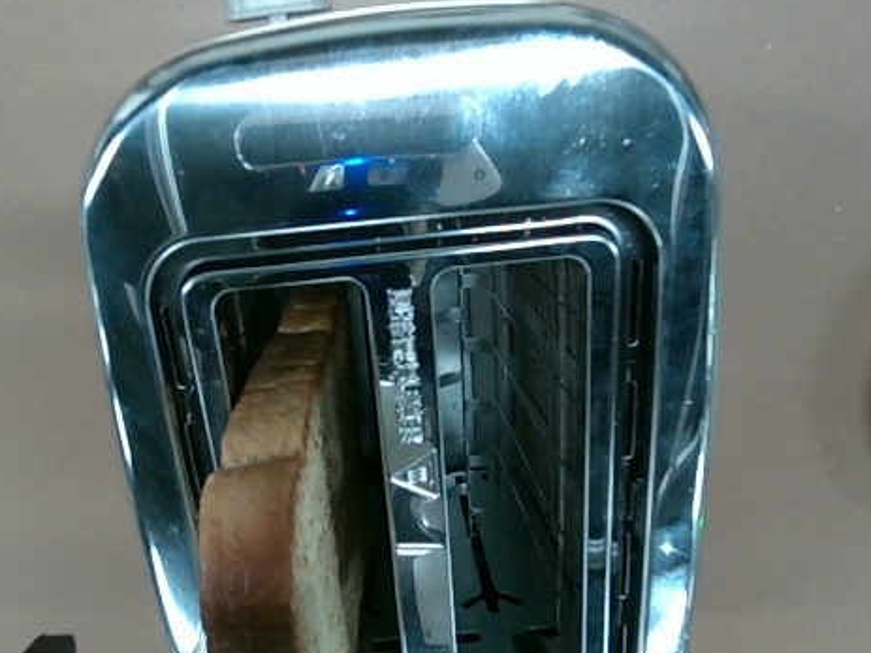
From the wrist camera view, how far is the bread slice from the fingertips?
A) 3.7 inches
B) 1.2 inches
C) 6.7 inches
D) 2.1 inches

B)

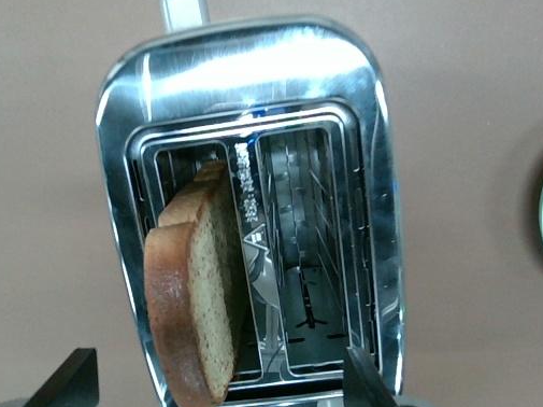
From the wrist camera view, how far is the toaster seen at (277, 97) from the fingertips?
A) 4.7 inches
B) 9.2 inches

A)

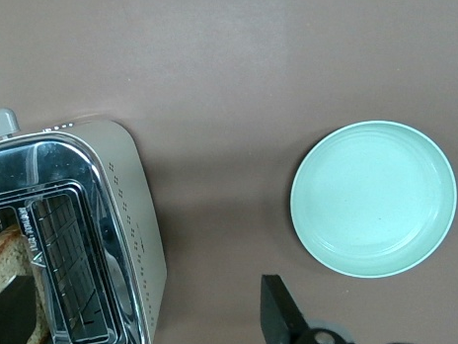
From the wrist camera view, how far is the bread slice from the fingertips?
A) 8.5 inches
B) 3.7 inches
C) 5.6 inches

A)

